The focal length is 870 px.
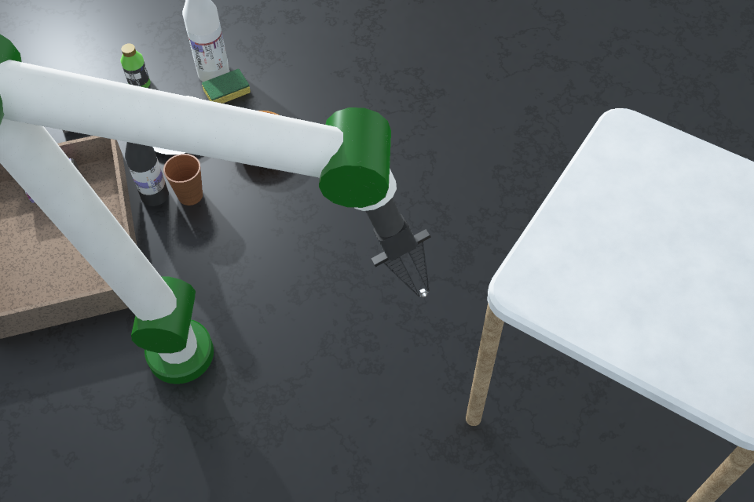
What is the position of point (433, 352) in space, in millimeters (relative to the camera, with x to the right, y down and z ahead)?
(107, 194, 1665)

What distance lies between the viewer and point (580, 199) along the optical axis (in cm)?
129.0

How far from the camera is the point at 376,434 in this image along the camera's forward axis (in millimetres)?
1575

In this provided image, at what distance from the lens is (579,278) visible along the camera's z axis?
121.6cm

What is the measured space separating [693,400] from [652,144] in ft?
1.395

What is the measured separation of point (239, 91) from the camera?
2.020m

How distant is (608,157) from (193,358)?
827mm

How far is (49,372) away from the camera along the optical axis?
1.649 m

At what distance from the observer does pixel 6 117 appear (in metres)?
1.069

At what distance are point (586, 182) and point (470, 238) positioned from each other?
0.521 m

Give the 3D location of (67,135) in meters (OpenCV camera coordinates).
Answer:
(-0.700, -0.262, 1.975)

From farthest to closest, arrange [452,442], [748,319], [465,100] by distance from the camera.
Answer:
[465,100] → [452,442] → [748,319]

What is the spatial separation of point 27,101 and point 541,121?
1230 millimetres

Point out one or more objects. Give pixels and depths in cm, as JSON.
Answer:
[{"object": "sponge", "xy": [226, 87], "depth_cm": 201.5}, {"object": "bottle", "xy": [146, 173], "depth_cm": 177.3}]

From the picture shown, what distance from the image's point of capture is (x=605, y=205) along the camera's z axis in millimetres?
1284

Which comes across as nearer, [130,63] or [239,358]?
[239,358]

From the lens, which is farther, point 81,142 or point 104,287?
point 81,142

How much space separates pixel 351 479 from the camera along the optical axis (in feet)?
5.021
